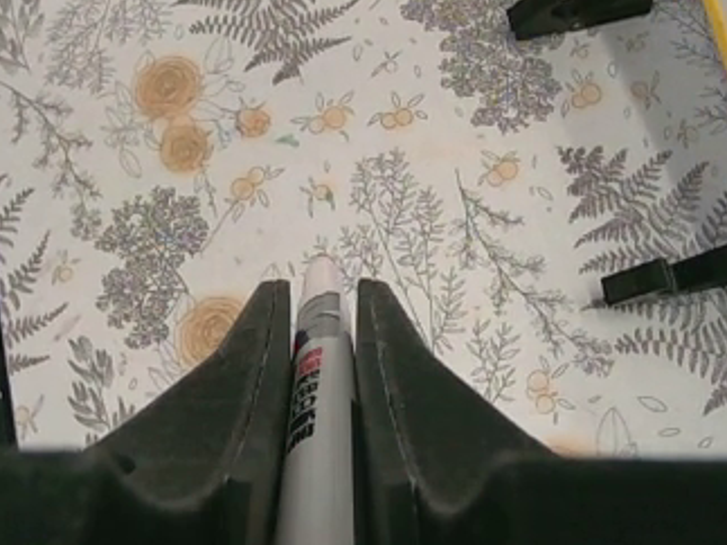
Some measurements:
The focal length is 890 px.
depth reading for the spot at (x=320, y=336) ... 12.9 cm
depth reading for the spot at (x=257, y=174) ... 45.9 cm
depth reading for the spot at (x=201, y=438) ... 8.6 cm
